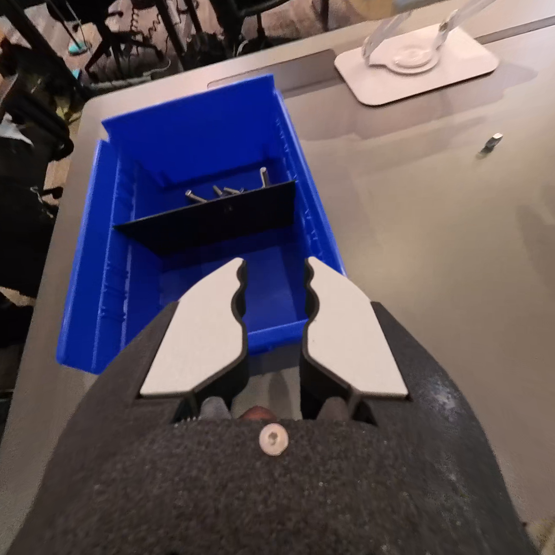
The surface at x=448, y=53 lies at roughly 39.6cm from the camera.
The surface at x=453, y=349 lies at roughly 22.5cm from the camera.
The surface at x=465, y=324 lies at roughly 23.2cm from the camera.
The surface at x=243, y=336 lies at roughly 7.8cm from the camera.
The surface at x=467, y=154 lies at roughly 31.3cm from the camera.
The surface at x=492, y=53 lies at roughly 38.7cm from the camera.
